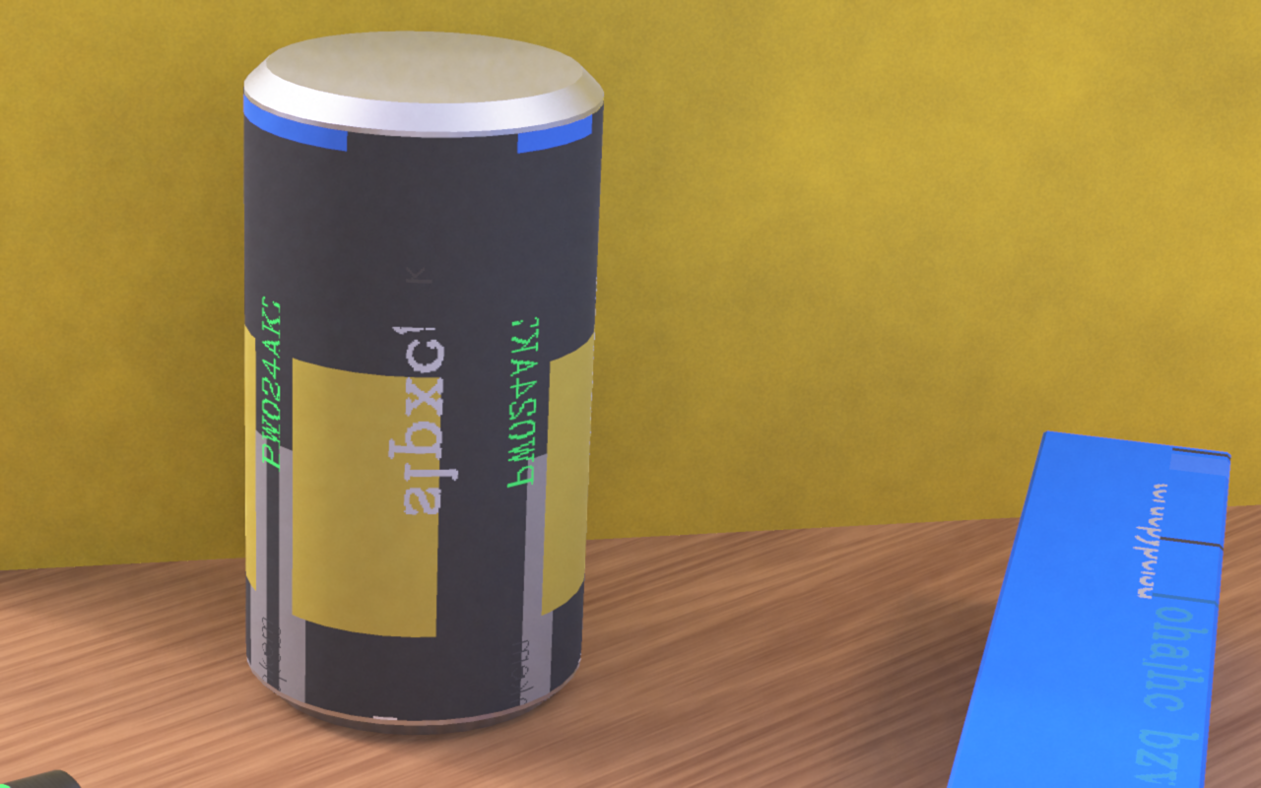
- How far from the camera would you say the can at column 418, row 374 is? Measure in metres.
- 0.490m
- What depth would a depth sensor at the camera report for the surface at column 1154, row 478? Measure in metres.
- 0.549m
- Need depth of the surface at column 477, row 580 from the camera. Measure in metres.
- 0.507m
